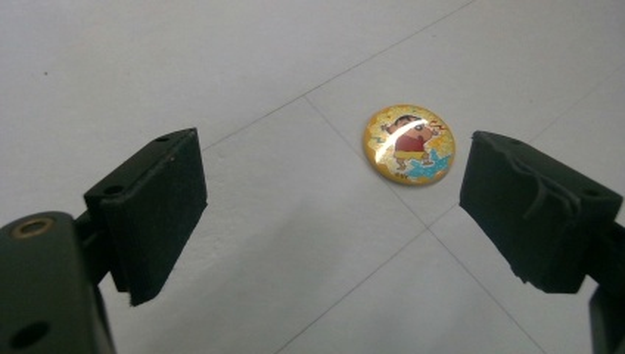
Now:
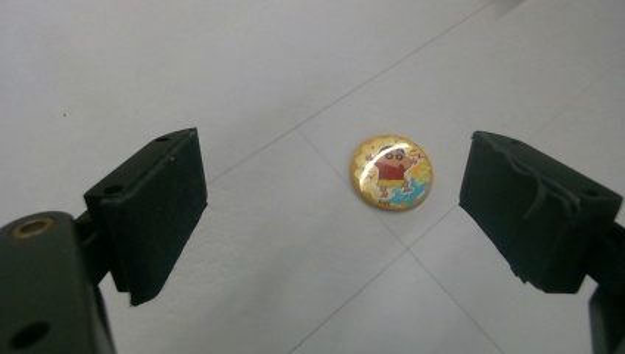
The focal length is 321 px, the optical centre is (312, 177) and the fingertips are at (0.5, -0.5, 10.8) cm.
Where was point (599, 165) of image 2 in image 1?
out of view
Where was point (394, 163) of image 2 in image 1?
[413, 134]
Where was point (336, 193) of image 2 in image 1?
[347, 165]
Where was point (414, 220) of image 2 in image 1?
[435, 196]
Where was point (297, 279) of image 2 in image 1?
[302, 257]
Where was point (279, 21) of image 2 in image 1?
out of view
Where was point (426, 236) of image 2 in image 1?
[448, 214]
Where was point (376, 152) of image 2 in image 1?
[392, 122]
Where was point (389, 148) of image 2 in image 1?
[407, 118]
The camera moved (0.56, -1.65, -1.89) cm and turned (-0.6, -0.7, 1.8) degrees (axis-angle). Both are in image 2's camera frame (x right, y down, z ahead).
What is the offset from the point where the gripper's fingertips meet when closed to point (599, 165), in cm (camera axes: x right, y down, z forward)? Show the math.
In image 1: out of view, so can't triangulate
Estimated depth ≈ 17.9 cm
Right of the camera ≈ 16.2 cm
Down from the camera ≈ -0.6 cm
From the fingertips = (right, down, depth) − fingertips = (16.2, -0.6, 17.9) − (0.5, -0.5, 10.8) = (15.7, -0.1, 7.1) cm
If I closed now, would that point be between the fingertips? no
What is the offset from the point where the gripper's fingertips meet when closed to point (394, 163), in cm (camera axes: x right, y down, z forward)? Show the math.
In image 1: (413, 134)
Lens distortion: small
Without the rotation = (413, 134) rotated by (0.6, 0.7, -1.8) degrees = (416, 127)
Parallax in y = 127 − 163 = -36 px
Pixels from centre = 127 − 177 = -50 px
Depth = (focal length × move down − pixels from centre × move ahead) / parallax = (321 × (-1.65) − (-50) × (-1.89)) / (-36) = (-529.65 − 94.5) / (-36) = -624.15 / (-36) = 17.3 cm
Right of the camera = (x − centre x) × depth / focal length = (394 − 312) × 17.3 / 321 = 4.4 cm
Down from the camera = (y − centre y) × depth / focal length = (163 − 177) × 17.3 / 321 = -0.8 cm
From the fingertips = (right, down, depth) − fingertips = (4.4, -0.8, 17.3) − (0.5, -0.5, 10.8) = (3.9, -0.3, 6.5) cm
If I closed now, would that point be between the fingertips? no
